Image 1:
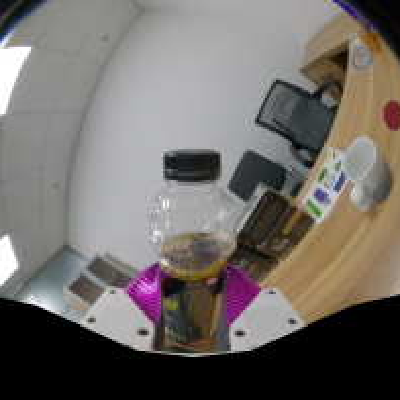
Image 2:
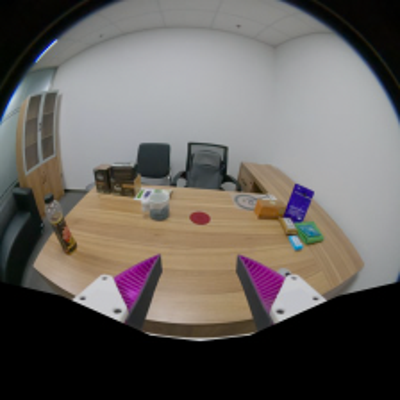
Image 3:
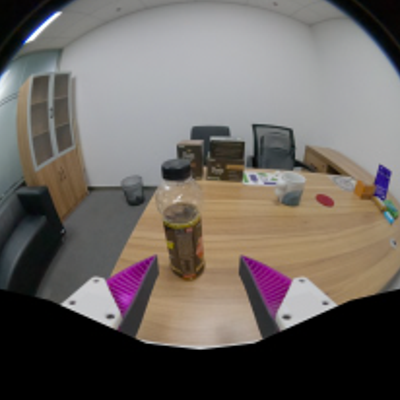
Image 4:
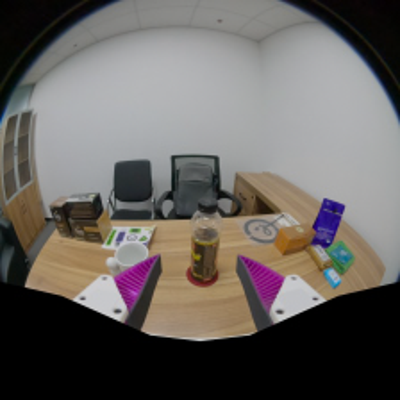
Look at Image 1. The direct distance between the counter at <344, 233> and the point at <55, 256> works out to 3.22 meters.
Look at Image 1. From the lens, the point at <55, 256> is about 2.01 meters away.
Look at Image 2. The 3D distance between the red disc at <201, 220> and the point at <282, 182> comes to 0.95 meters.
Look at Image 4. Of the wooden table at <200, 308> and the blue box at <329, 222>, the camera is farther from the blue box.
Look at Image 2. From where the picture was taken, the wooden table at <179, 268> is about 0.45 meters away.
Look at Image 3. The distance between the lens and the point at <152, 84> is 1.47 meters.
